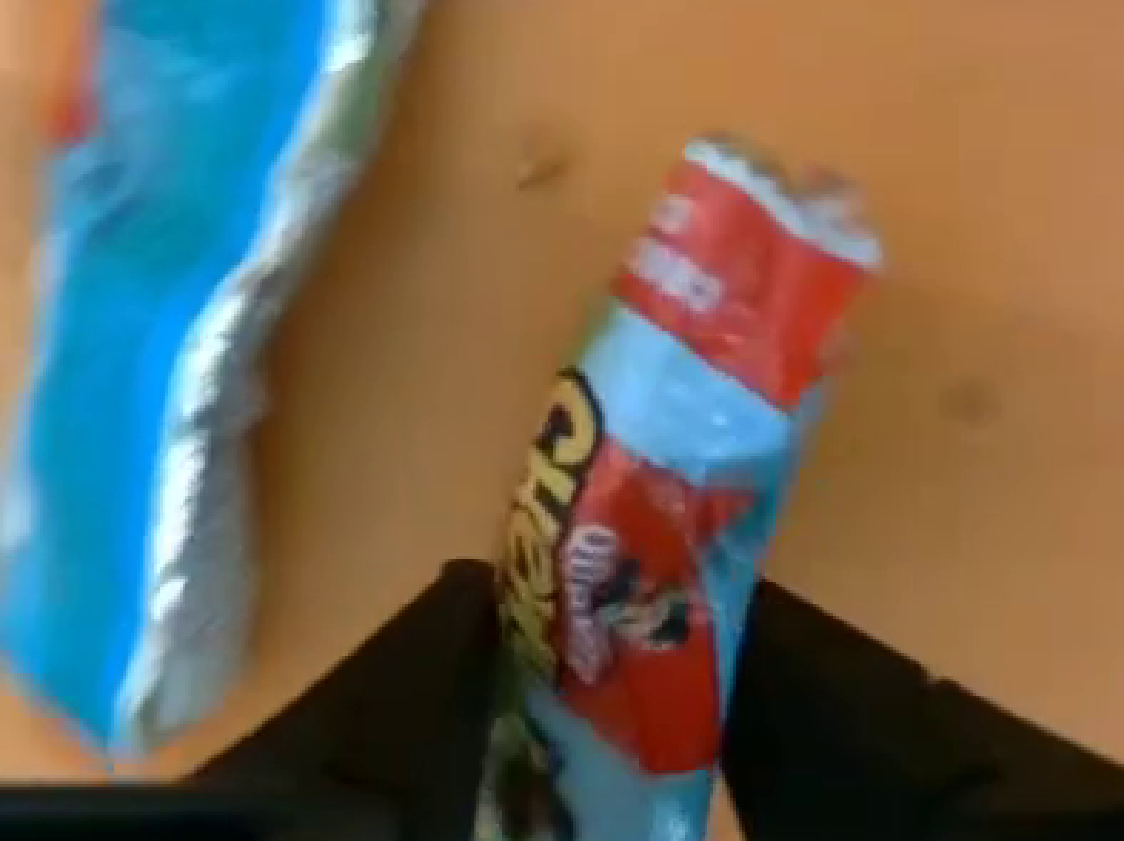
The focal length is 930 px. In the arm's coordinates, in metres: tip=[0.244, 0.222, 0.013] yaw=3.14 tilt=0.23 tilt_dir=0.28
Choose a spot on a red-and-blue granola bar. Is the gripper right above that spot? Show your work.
Red-and-blue granola bar: pixel (688, 463)
Spot straight below the gripper: (595, 595)
Error right in the image ≈ 0.009 m
Error up in the image ≈ 0.027 m
Image right, in the arm's axes = (cos(yaw), sin(yaw)) = (cos(3.14), sin(3.14)) = (-1.000, 0.002)
Image up, in the arm's axes = (-sin(yaw), cos(yaw)) = (-0.002, -1.000)
Move = error right * image right + error up * image up = 0.009 * (-1.000, 0.002) + 0.027 * (-0.002, -1.000) = (-0.009, -0.027) m
Target = tip + move = (0.244, 0.222) + (-0.009, -0.027) = (0.235, 0.195) m
Length of the move = sqrt((-0.009)^2 + (-0.027)^2) = 0.028 m
Lined up (within 0.02 m)? 0.028 >= 0.02, so no
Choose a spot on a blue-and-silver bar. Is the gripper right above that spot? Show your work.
Blue-and-silver bar: pixel (172, 292)
Spot straight below the gripper: (595, 595)
Error right in the image ≈ -0.046 m
Error up in the image ≈ 0.036 m
Image right, in the arm's axes = (cos(yaw), sin(yaw)) = (cos(3.14), sin(3.14)) = (-1.000, 0.002)
Image up, in the arm's axes = (-sin(yaw), cos(yaw)) = (-0.002, -1.000)
Move = error right * image right + error up * image up = -0.046 * (-1.000, 0.002) + 0.036 * (-0.002, -1.000) = (0.046, -0.036) m
Target = tip + move = (0.244, 0.222) + (0.046, -0.036) = (0.290, 0.186) m
Length of the move = sqrt(0.046^2 + (-0.036)^2) = 0.058 m
Lined up (within 0.02 m)? 0.058 >= 0.02, so no
